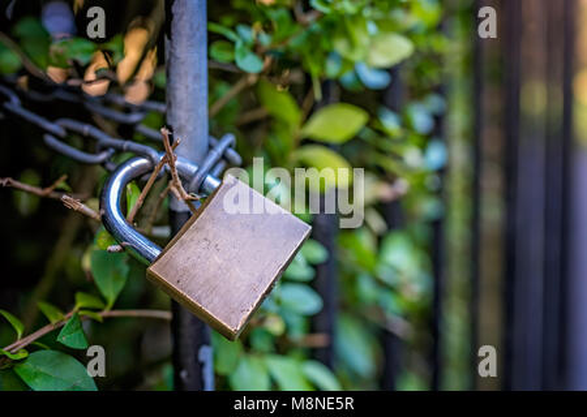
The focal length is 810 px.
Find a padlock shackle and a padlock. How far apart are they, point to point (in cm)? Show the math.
Padlock shackle: at (116, 206), depth ≈ 33.0 cm
Padlock: at (210, 246), depth ≈ 32.9 cm
Offset across the image ≈ 4.2 cm
Depth offset = 33.0 − 32.9 = 0.1 cm
Distance = √(offset across the image² + depth offset²) = √(4.2² + 0.1²) = 4.2 cm
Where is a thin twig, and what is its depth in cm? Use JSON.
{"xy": [175, 173], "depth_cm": 33.2}
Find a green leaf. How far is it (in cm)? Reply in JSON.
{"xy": [54, 373], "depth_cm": 35.9}
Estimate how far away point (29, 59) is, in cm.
43.8
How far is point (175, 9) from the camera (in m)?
0.355
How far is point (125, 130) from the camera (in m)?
0.433
